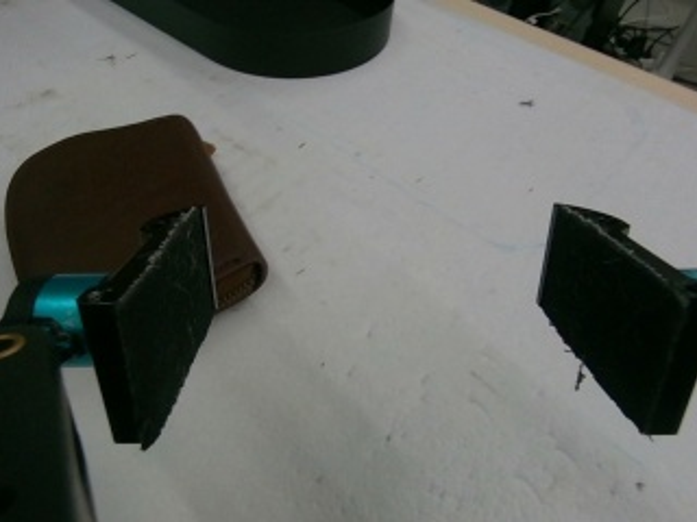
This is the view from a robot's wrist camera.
Operator: which one is more distant pixel (129, 305) or the pouch located at (112, 201)
Robot: The pouch located at (112, 201).
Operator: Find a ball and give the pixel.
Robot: No ball in this image.
